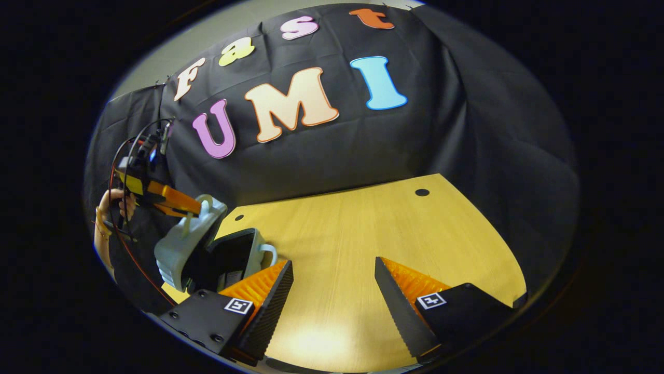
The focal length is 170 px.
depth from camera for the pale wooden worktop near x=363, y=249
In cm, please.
~42.4cm
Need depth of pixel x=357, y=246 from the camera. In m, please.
~0.439m
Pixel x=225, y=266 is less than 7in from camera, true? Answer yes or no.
No
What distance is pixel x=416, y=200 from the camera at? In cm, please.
~56.3cm
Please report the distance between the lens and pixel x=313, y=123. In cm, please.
~64.7cm
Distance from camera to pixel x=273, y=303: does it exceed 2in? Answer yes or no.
Yes
